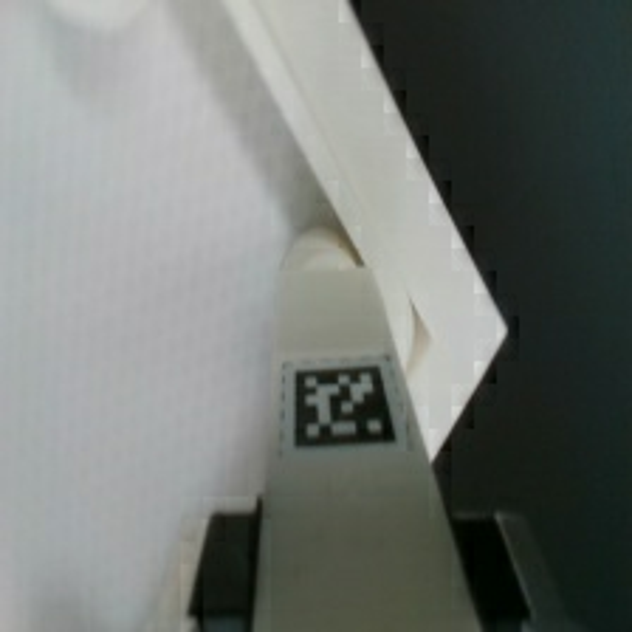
[request] closest to cam between the spot at pixel <520, 506> and the spot at pixel <481, 328>?
[reply] The spot at pixel <481, 328>
[request] Quick one: depth of the spot at pixel <46, 187> (centimetres)?
[reply] Approximately 16cm
[request] Which is the closer of the two, the spot at pixel <167, 396> or the spot at pixel <252, 32>?
[reply] The spot at pixel <252, 32>
[request] distance camera the spot at pixel <407, 213>
Measure in centimetres.
[reply] Approximately 15cm
[request] distance from camera to the spot at pixel <359, 170> (centimetres)?
[reply] Approximately 15cm
[request] Compute the norm of the vector from the spot at pixel <407, 213> to the spot at pixel <252, 32>. Measure in centimetres.
[reply] Approximately 6cm
[request] I'd like to know the distance between the spot at pixel <520, 506> and the spot at pixel <481, 328>. Measure in centimetres.
[reply] Approximately 8cm
